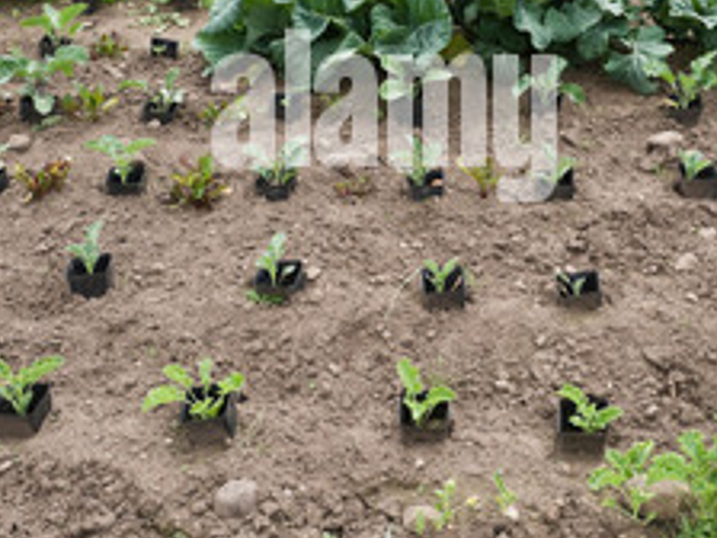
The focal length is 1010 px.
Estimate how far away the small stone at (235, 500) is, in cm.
222.5
